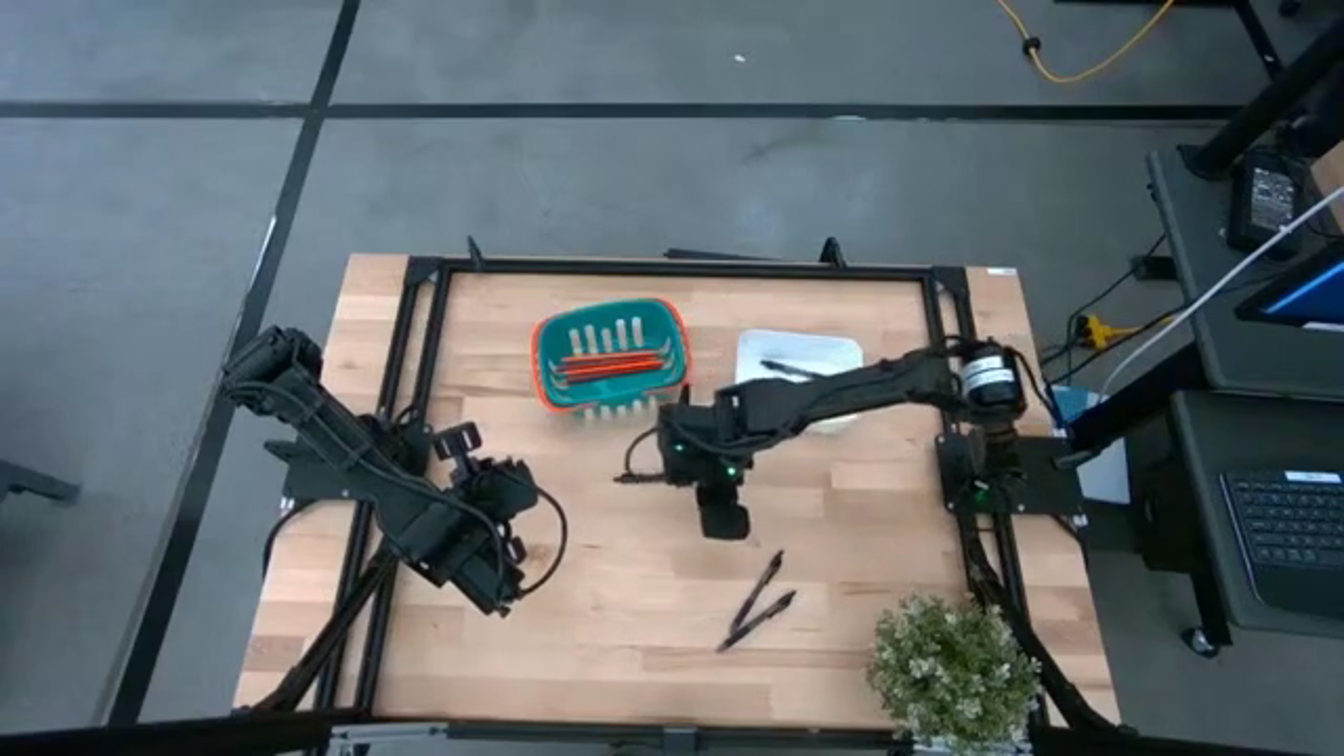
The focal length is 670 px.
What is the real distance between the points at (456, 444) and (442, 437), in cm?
1.9
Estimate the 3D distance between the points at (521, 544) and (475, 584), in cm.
12.5
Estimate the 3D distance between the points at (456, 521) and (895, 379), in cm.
46.4
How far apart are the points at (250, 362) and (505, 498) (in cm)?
29.4
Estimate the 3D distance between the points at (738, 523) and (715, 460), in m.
0.09
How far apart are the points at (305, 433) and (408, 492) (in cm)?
11.0
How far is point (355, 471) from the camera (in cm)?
62.6
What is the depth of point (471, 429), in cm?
78.8
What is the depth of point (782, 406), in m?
0.76
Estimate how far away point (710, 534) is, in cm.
86.7
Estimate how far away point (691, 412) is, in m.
0.81
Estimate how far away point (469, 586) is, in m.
0.68
